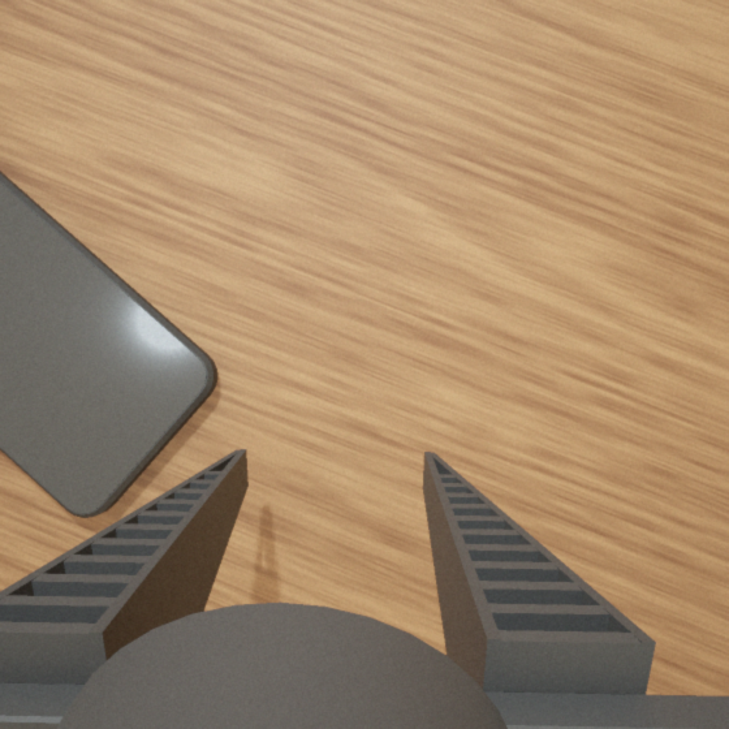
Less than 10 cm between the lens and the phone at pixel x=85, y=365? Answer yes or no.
no

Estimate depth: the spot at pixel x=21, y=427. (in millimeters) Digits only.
175

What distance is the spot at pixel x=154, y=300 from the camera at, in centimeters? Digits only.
18

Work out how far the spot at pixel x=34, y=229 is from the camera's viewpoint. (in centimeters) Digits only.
18

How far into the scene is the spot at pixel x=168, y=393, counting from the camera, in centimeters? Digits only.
17

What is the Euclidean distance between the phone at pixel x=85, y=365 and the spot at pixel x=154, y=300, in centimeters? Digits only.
3

